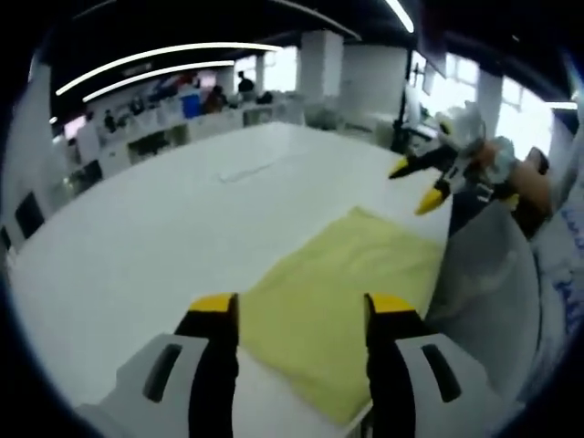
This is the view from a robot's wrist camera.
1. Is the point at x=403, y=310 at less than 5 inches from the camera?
Yep
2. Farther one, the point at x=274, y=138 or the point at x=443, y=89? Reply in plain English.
Of the point at x=274, y=138 and the point at x=443, y=89, the more remote from the camera is the point at x=443, y=89.
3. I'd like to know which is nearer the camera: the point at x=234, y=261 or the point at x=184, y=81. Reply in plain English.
Of the point at x=234, y=261 and the point at x=184, y=81, the shallower in depth is the point at x=234, y=261.
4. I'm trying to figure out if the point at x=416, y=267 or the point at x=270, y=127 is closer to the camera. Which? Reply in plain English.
Checking the point at x=416, y=267 against the point at x=270, y=127, the one with less depth is the point at x=416, y=267.
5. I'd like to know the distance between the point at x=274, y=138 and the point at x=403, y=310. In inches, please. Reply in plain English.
Straight-line distance, the point at x=274, y=138 to the point at x=403, y=310: 37.8 inches.
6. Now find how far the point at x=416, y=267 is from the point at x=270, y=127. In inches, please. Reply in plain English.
Taking depth into account, the point at x=270, y=127 and the point at x=416, y=267 are 44.9 inches apart.
